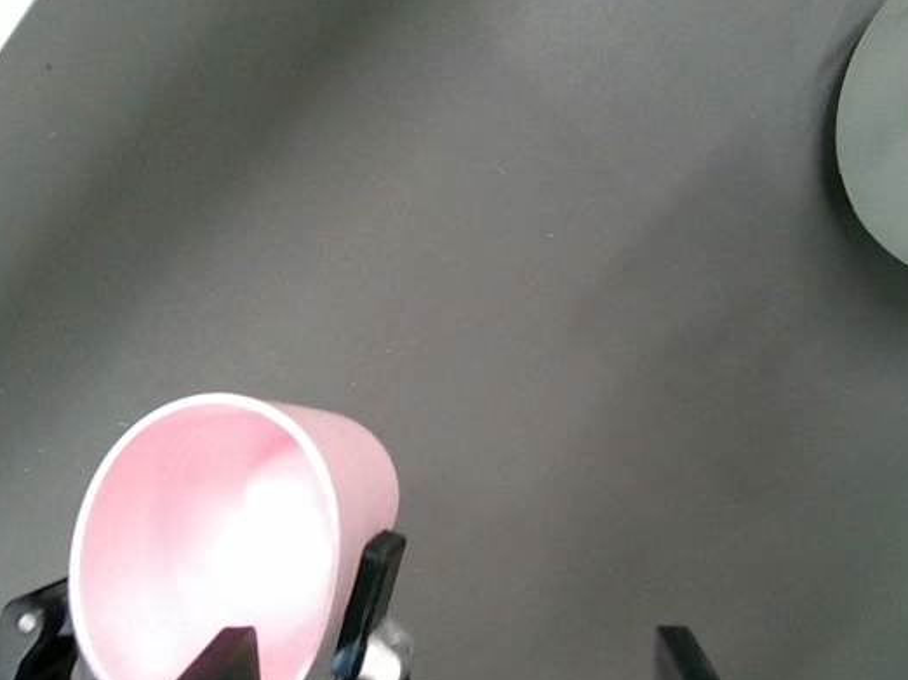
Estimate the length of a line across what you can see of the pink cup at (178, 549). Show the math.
Actual span ~ 7.8 cm
Edge pixels: (76, 532), (353, 580)
Apparent span = sqrt((353 - 76)**2 + (580 - 532)**2) = 281 px
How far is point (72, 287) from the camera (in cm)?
55.6
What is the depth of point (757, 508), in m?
0.59
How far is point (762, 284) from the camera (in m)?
0.55
